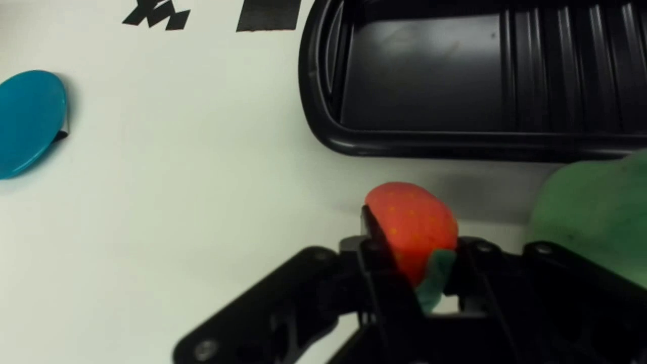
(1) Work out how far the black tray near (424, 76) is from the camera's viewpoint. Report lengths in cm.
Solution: Approx. 24 cm.
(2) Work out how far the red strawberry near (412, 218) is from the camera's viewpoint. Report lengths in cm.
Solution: Approx. 14 cm.
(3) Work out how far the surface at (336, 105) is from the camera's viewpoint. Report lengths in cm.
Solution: Approx. 23 cm.
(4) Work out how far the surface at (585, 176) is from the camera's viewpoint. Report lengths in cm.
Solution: Approx. 15 cm.
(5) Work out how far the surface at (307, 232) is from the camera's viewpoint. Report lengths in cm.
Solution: Approx. 22 cm.
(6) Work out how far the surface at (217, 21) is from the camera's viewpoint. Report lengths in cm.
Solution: Approx. 29 cm.
